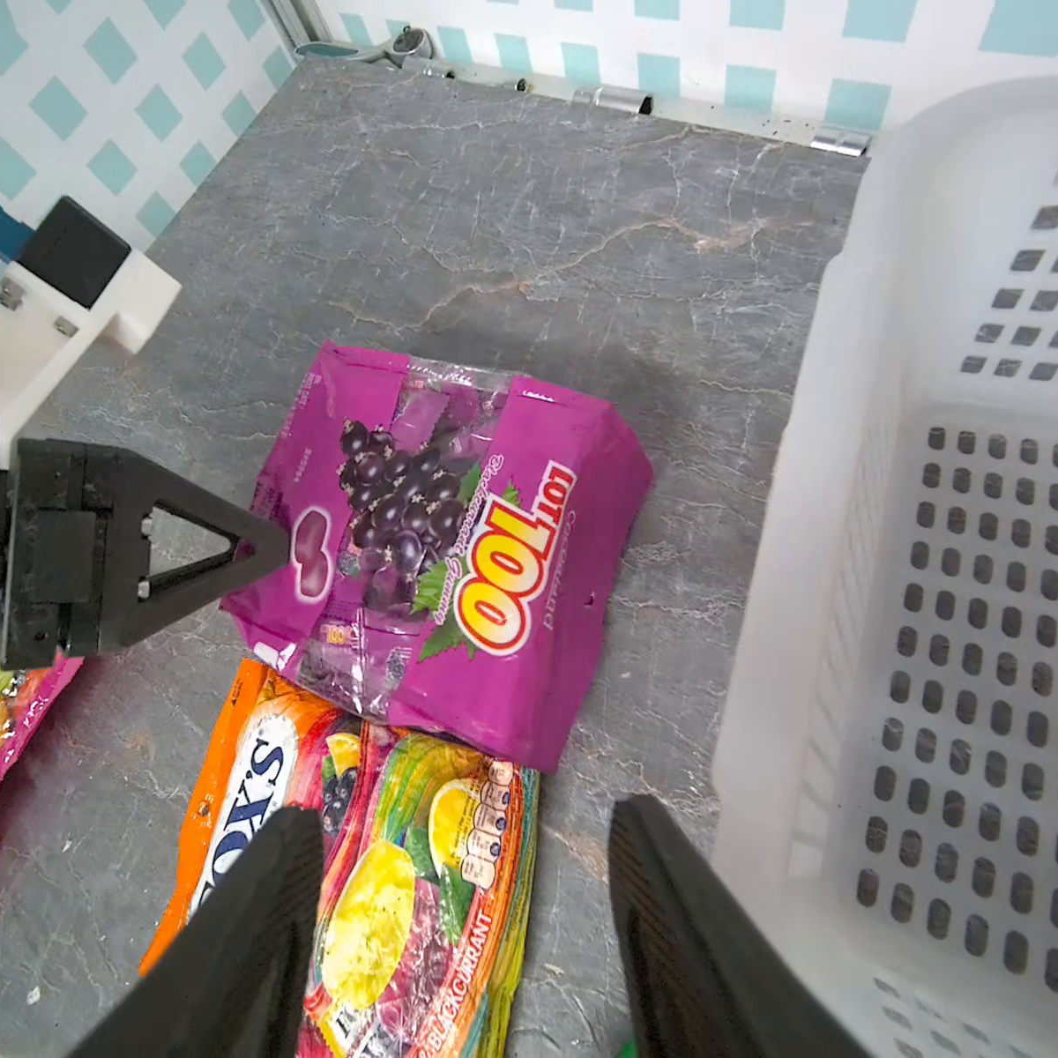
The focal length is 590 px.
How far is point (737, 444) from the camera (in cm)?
27.1
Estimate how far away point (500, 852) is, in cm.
22.1
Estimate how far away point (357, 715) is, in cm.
26.4
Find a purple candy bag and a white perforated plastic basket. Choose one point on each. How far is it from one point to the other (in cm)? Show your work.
Purple candy bag: at (450, 487), depth ≈ 24.1 cm
White perforated plastic basket: at (1020, 765), depth ≈ 19.9 cm
Gap in the image plane ≈ 21.3 cm
Depth gap = 24.1 - 19.9 = 4.2 cm
Straight-line distance = sqrt(gap in the image plane^2 + depth gap^2) = sqrt(21.3^2 + 4.2^2) = 21.7 cm
